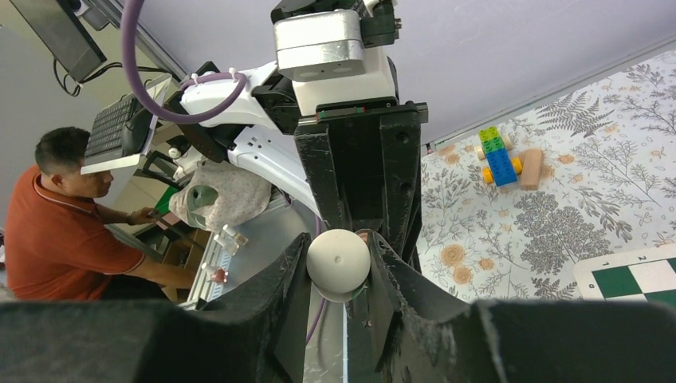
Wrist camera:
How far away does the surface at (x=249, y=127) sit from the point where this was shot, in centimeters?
53.7 centimeters
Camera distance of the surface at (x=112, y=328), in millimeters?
32 millimeters
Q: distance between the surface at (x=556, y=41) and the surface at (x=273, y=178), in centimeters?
60.0 centimeters
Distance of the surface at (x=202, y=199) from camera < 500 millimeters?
no
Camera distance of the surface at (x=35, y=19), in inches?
23.8 inches
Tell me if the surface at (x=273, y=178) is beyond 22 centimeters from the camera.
yes
